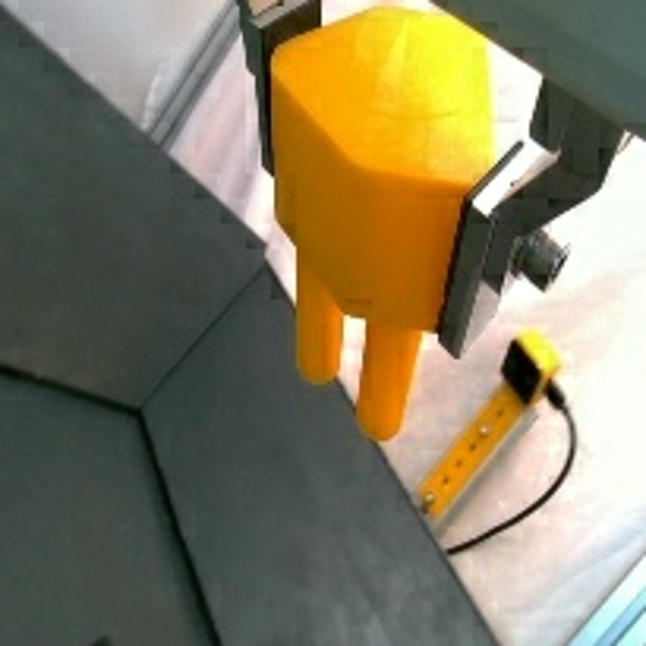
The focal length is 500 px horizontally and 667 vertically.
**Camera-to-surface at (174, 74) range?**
0.985 m

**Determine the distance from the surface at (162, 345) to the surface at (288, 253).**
0.283 m

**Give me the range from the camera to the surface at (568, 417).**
0.464 m

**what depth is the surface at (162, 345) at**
0.523 m

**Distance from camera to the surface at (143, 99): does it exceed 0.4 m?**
Yes

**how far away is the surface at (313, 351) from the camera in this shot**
0.195 m

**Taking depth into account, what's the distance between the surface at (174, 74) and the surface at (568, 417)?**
0.862 m

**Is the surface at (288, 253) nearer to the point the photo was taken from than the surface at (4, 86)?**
No

